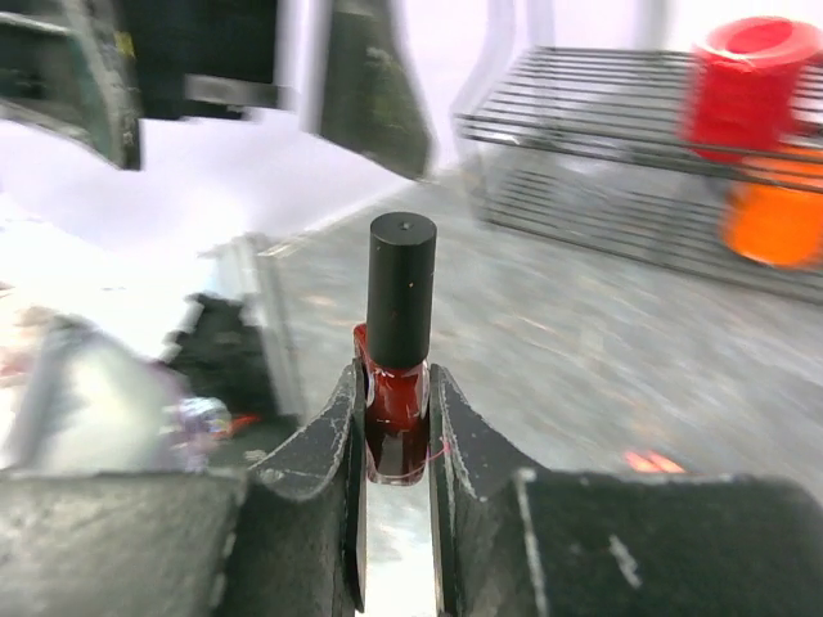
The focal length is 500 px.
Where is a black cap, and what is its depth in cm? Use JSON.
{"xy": [404, 237], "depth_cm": 10.8}
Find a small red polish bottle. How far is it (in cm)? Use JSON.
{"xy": [392, 337], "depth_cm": 11.9}
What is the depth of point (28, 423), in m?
0.66
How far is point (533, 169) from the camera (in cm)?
71.4
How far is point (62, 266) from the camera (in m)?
0.42
